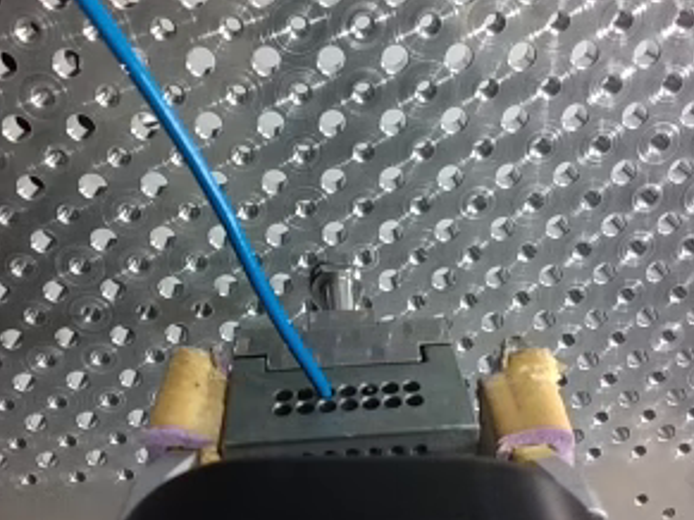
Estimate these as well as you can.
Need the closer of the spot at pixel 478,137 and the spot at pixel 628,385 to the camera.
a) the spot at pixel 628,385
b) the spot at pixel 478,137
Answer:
b)
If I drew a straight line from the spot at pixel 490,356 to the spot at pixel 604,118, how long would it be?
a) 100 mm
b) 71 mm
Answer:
a)
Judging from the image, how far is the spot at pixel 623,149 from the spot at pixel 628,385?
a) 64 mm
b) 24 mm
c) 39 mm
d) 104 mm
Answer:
d)
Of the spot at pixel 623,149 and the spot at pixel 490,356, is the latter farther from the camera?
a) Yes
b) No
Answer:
a)
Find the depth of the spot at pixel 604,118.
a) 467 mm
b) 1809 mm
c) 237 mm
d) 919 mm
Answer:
c)
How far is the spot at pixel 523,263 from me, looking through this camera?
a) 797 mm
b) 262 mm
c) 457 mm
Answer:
b)
